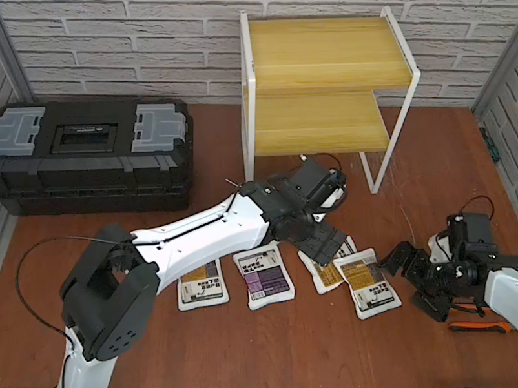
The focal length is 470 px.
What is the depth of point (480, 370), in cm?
83.6
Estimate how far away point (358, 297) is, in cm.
89.4
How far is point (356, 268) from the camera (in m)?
0.925
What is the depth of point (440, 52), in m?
1.134
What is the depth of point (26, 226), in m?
1.012
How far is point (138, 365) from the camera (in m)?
0.834
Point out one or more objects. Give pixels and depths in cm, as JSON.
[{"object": "black plastic toolbox", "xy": [39, 156], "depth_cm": 90.4}]
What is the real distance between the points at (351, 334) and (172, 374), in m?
0.336
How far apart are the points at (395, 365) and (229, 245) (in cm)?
47.5
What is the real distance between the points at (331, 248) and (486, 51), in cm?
70.0
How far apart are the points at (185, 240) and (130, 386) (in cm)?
42.8
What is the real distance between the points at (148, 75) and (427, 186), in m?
0.728
